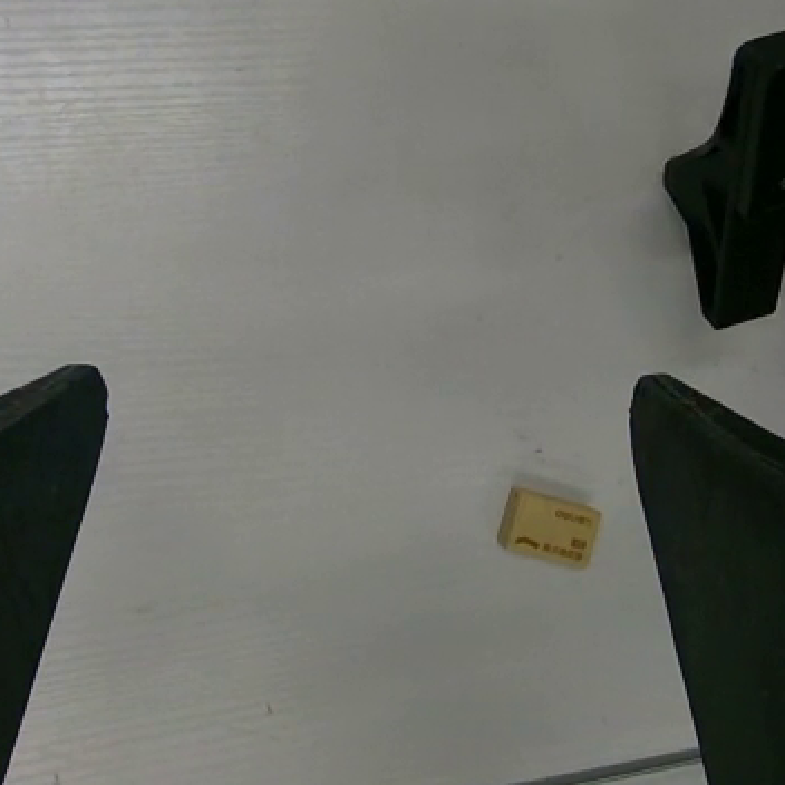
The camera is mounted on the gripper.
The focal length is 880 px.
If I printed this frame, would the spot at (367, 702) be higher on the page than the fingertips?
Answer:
No.
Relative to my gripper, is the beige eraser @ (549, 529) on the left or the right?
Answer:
right
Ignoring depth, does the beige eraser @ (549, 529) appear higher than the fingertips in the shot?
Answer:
No.
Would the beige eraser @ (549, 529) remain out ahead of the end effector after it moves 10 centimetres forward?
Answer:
No.
